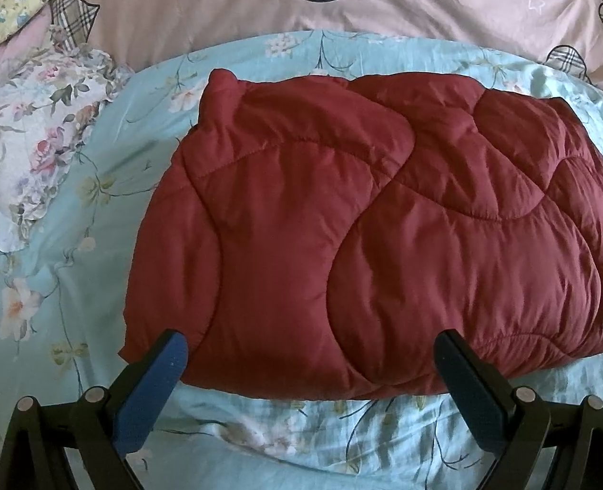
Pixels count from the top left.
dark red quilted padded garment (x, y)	(x=371, y=239)
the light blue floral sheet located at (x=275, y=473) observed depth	16.1 centimeters.
